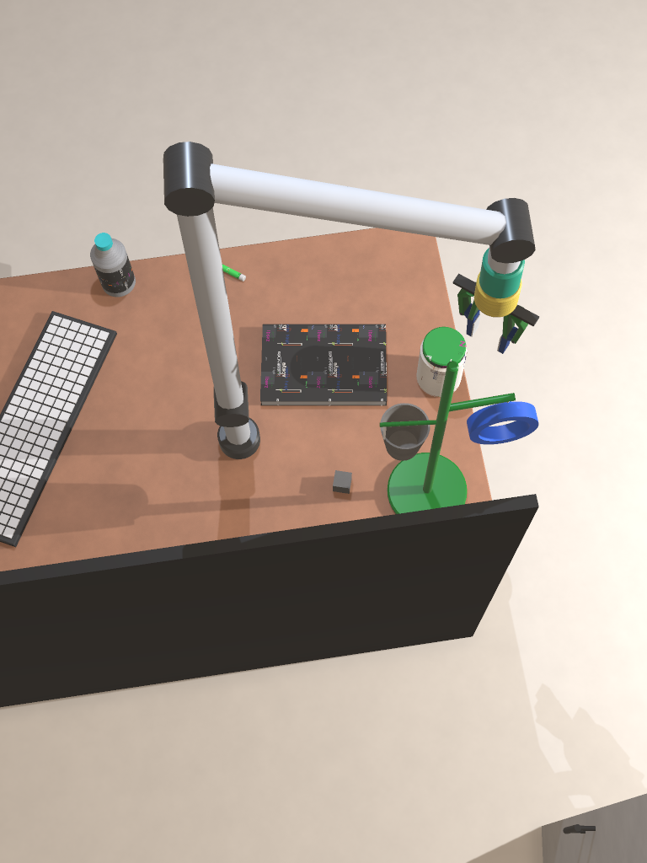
the block at (x=342, y=481) ↔ the spot at pixel (x=457, y=396) distance ... 1 ft
the jar at (x=437, y=358) ↔ the keyboard at (x=45, y=413) distance ... 2 ft
the spot at pixel (x=104, y=254) ↔ the spot at pixel (x=426, y=461) distance ... 2 ft
the spot at pixel (x=325, y=462) ↔ the spot at pixel (x=548, y=331) distance ... 3 ft
